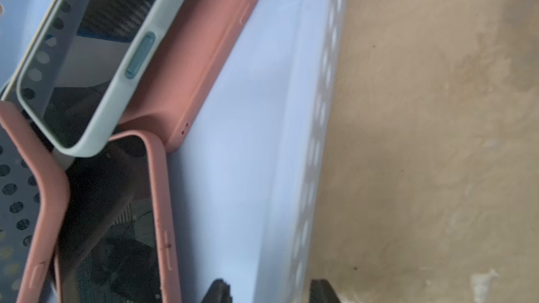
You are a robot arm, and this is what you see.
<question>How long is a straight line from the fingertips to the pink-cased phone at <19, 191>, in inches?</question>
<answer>6.3 inches</answer>
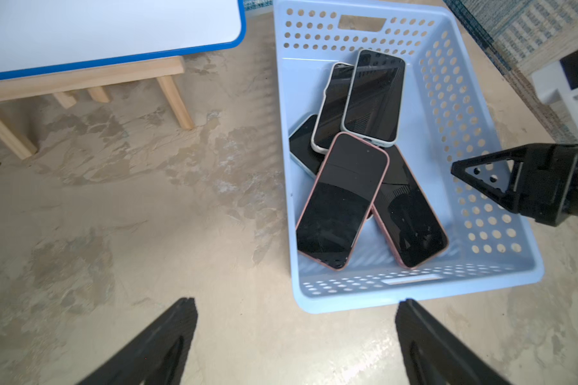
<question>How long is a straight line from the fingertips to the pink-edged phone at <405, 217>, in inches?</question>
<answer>8.9 inches</answer>
